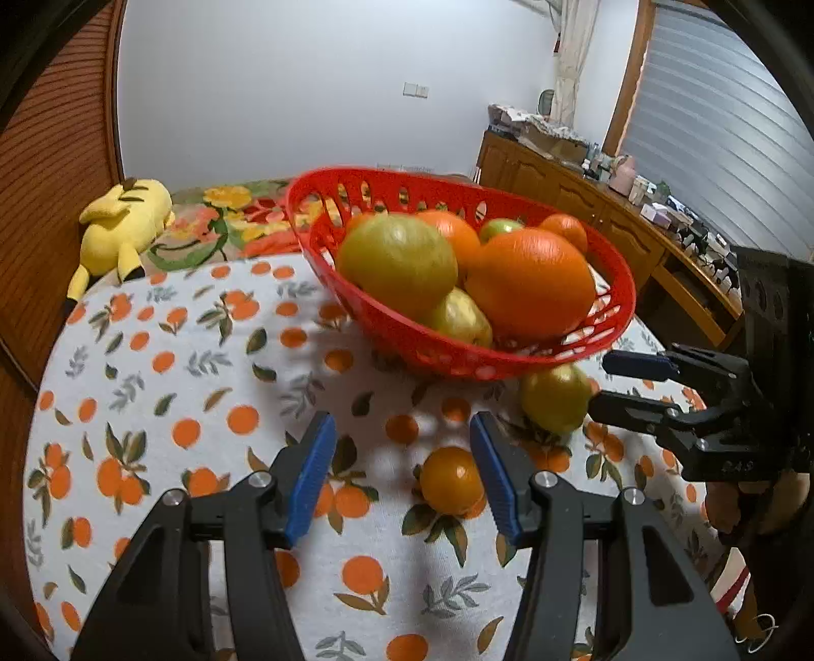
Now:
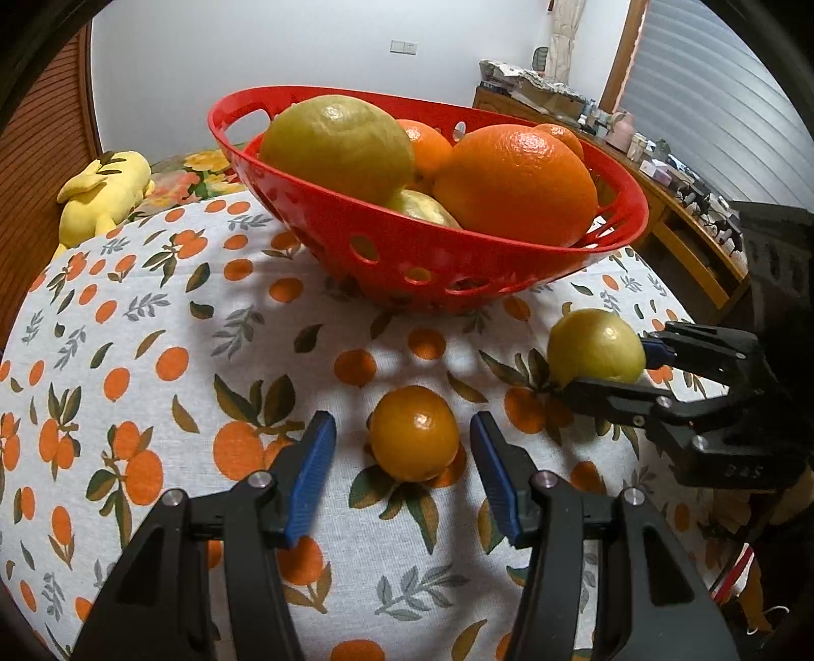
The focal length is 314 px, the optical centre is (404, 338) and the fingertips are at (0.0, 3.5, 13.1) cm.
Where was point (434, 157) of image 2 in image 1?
[467, 253]
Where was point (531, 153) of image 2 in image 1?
[547, 262]
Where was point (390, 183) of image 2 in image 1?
[441, 294]
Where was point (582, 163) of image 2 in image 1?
[584, 261]
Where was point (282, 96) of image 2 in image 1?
[332, 180]
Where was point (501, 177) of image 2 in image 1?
[523, 282]
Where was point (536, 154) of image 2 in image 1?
[550, 263]
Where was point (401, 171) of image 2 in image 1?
[449, 284]
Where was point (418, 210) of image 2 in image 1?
[458, 310]
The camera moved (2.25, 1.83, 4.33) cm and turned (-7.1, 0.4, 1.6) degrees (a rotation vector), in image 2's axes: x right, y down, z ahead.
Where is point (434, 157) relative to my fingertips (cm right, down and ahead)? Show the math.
In image 1: (467, 253)
Lens distortion: too large to triangulate
Depth: about 16.4 cm
Right of the camera: about 1.8 cm
Down from the camera: about -10.8 cm
Offset = (right, down, depth) - fingertips = (1.8, -10.8, 16.4) - (0.0, 3.5, 13.1) = (1.8, -14.3, 3.3) cm
Between the fingers? no
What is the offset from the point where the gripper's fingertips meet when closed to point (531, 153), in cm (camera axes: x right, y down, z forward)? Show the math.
In image 1: (547, 262)
Lens distortion: too large to triangulate
Depth: about 12.1 cm
Right of the camera: about 6.0 cm
Down from the camera: about -8.7 cm
Offset = (right, down, depth) - fingertips = (6.0, -8.7, 12.1) - (0.0, 3.5, 13.1) = (6.0, -12.2, -1.0) cm
Between the fingers? no
